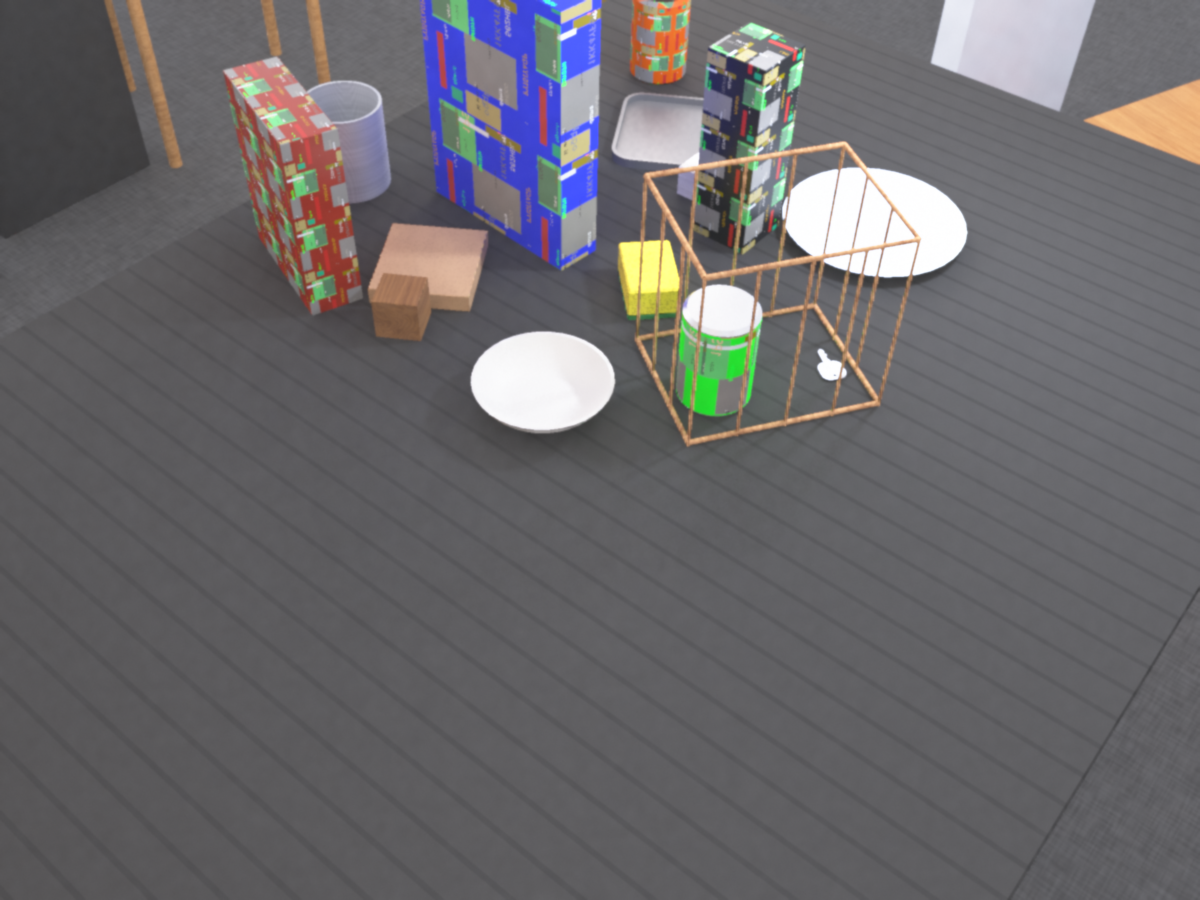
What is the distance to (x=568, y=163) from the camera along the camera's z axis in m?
1.28

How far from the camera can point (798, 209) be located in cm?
143.8

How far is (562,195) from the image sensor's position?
4.266ft

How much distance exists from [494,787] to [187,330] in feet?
2.04

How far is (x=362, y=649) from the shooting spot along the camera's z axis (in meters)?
1.02

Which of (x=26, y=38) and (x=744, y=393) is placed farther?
(x=26, y=38)

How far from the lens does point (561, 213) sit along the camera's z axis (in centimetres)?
131.5

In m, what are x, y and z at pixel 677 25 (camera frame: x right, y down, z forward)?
(0.099, -0.541, 1.588)

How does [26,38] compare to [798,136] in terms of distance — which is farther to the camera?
[26,38]

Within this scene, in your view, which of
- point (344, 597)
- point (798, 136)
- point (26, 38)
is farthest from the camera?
point (26, 38)

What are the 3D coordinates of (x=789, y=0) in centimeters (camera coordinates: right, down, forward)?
(53.3, -126.4, 350.5)

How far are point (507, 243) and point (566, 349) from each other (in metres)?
0.22

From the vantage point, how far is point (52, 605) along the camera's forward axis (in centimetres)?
104.5

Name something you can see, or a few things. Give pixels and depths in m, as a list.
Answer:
- can (717, 350): 1.151 m
- mug (357, 135): 1.392 m

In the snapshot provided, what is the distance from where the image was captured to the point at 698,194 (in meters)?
1.39

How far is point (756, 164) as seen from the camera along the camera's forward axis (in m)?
1.32

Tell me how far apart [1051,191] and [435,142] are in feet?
2.41

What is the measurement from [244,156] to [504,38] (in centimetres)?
30.7
